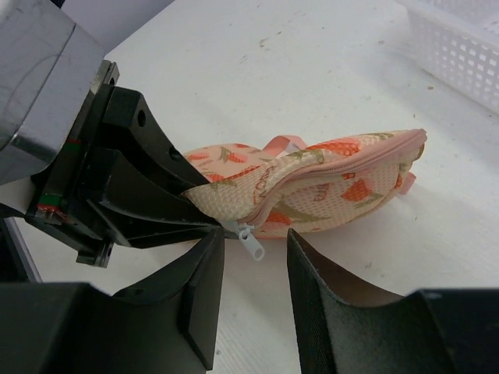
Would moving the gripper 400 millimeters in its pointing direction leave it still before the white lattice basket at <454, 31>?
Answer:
no
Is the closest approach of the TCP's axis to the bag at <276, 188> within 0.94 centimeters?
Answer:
no
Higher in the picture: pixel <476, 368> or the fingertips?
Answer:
the fingertips
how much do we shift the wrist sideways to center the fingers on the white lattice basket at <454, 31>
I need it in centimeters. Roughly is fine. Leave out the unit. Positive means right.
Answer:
18
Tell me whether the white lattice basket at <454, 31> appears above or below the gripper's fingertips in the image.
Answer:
above
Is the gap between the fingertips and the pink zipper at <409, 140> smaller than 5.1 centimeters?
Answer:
no
